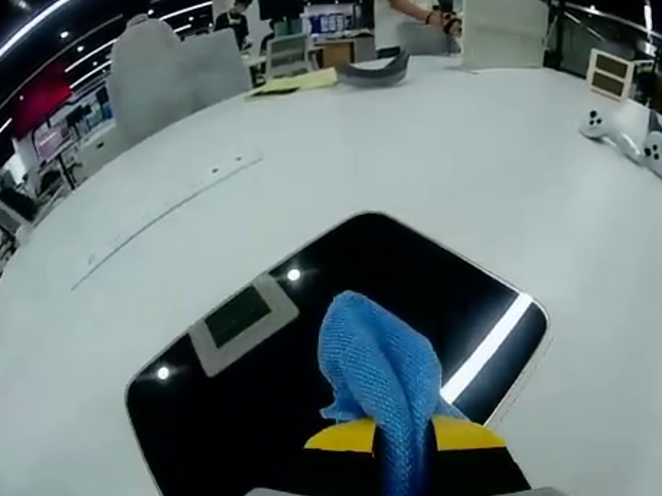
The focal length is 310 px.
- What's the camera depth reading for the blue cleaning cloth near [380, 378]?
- ~10.6 centimetres.
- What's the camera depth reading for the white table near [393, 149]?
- ~33.0 centimetres.
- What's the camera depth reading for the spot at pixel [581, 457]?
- ~7.9 centimetres.
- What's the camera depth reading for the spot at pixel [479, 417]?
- ~10.8 centimetres.
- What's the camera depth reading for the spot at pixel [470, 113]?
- ~41.7 centimetres.
